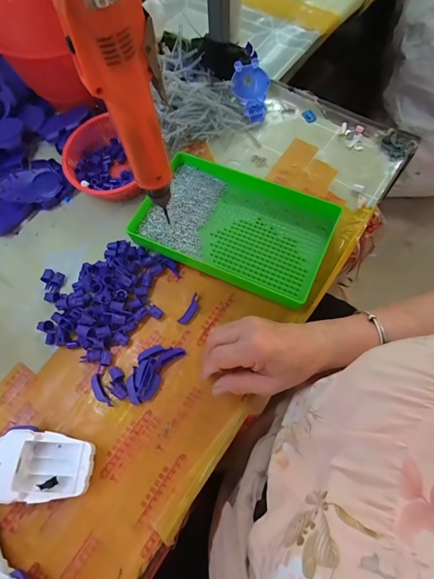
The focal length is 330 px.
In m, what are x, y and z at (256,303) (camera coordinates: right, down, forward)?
(0.050, 0.017, 0.416)

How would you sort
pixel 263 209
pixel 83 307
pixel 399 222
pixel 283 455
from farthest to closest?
pixel 399 222 → pixel 263 209 → pixel 83 307 → pixel 283 455

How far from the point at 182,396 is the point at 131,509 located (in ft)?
0.39

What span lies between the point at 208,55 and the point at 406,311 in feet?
1.58

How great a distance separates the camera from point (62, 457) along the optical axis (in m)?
0.35

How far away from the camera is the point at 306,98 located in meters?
0.53

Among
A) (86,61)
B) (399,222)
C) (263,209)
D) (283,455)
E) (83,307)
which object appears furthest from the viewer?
(399,222)

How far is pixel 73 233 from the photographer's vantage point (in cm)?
47.0

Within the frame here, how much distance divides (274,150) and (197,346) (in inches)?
12.79

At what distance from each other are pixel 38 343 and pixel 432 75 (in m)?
1.16

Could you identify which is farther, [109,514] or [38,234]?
[38,234]

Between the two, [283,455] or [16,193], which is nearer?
[283,455]

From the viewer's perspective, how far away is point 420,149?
103.0cm

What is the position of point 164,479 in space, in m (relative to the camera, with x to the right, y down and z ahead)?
(-0.055, 0.199, 0.346)

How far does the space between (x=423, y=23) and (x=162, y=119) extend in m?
0.85

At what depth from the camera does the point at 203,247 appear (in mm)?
436

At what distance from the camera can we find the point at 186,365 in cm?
39.0

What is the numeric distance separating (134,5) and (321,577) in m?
0.34

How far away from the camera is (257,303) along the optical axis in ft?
1.36

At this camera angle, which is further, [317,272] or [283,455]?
[317,272]

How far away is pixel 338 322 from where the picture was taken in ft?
1.16

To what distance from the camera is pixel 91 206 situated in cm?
48.3

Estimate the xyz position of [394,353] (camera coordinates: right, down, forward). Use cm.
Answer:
(14.1, 5.1, 26.1)
